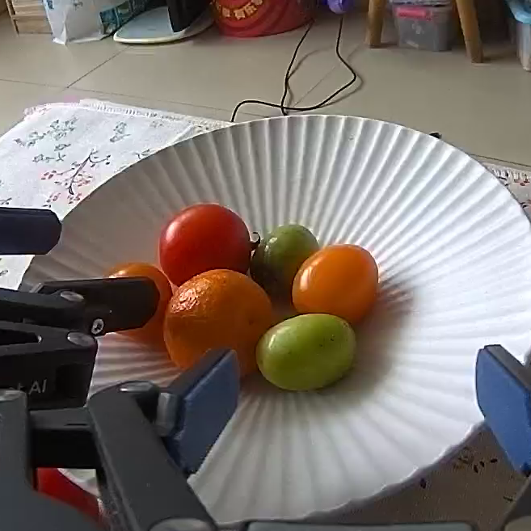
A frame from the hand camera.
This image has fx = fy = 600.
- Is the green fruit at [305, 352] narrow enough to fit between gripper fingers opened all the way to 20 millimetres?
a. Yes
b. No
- b.
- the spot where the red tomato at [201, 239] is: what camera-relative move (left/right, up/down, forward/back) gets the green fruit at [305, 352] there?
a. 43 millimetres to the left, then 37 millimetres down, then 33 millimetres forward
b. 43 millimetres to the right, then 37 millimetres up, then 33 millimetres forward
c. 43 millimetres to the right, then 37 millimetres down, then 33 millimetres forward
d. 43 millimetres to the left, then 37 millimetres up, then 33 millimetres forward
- d.
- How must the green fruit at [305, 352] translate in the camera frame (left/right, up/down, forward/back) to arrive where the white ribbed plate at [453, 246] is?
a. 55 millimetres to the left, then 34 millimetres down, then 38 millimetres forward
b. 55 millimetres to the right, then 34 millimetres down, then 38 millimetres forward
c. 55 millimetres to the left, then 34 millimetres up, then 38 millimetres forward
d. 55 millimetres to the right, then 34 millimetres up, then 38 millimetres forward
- d.
